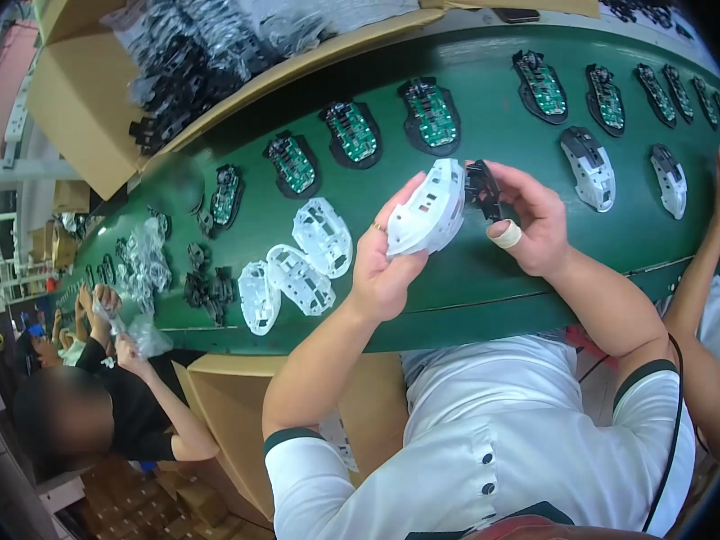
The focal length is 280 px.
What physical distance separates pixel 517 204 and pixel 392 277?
168 millimetres

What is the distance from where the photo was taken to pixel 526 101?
276 millimetres

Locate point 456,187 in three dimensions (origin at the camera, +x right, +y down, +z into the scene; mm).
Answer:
(88, -75, 235)

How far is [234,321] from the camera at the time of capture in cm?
49.2

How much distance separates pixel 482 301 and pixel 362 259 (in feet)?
0.616

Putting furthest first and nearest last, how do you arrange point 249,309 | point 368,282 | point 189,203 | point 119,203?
point 119,203, point 189,203, point 249,309, point 368,282

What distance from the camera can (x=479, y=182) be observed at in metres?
0.247

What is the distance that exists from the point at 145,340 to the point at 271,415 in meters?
0.339

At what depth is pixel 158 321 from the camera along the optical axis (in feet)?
1.897

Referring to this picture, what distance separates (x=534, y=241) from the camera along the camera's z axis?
0.717 ft

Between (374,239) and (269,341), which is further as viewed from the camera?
(269,341)

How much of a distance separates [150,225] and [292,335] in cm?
44.8

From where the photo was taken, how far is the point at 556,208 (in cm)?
20.7

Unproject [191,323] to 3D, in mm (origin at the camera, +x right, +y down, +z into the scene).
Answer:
(-385, 124, 547)

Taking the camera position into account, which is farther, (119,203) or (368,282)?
(119,203)

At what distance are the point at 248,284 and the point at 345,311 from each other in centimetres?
21.8

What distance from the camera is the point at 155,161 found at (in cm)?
45.2

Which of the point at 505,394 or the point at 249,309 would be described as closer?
the point at 505,394

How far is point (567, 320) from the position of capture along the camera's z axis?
0.973 ft

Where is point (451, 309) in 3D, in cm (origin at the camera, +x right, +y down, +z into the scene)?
(12.6, 5.4, 36.2)

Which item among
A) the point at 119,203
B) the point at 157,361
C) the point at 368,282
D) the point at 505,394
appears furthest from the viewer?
the point at 157,361

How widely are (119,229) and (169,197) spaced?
33.5 cm

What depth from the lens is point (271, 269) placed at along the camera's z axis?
0.391m
